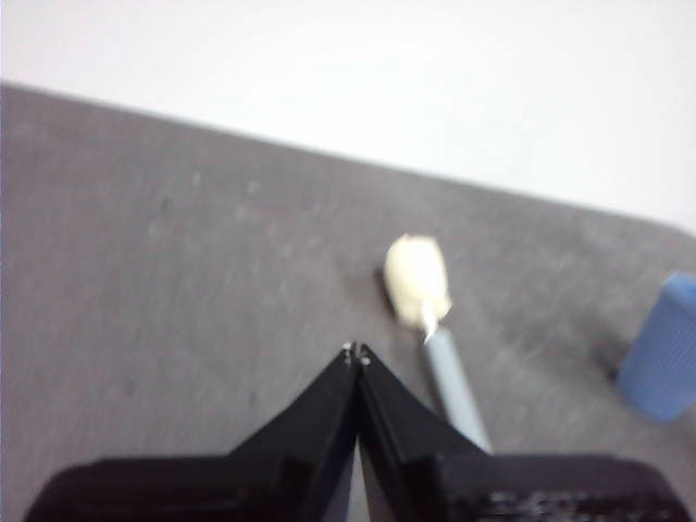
Which way should I jog the tool to line it up with the brush handle, left or right?

Right.

How far to go forward till I'm level with the brush handle?

Approximately 17.2 cm.

How much higher or lower than the tool line is the brush handle, as seen by the wrist camera?

Down 13.7 cm.

